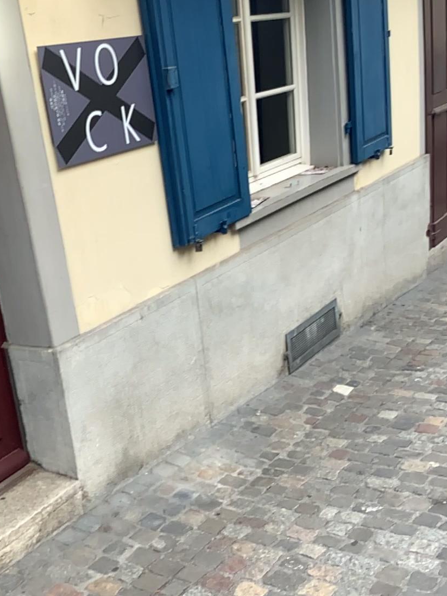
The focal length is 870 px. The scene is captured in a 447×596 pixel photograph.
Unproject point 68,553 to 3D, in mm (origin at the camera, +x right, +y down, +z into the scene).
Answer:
(-523, 862, 2864)

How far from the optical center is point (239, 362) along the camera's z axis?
415 cm

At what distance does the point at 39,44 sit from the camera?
9.56 ft

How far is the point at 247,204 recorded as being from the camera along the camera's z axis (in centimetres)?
421

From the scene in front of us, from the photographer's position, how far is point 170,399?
3.65 meters

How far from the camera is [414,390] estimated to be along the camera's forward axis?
14.2ft

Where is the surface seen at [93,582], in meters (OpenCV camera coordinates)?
(-0.42, 0.91, 2.70)

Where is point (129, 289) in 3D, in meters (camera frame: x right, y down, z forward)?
(-0.37, -0.03, 3.41)

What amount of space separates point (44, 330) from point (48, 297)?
0.11 meters

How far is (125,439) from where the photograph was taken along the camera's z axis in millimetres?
3410

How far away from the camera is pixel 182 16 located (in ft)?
11.6

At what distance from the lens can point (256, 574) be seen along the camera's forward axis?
273 cm

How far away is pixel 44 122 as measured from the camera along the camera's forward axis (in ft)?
9.61

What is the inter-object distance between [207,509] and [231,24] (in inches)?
85.8

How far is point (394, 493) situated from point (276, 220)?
172 cm
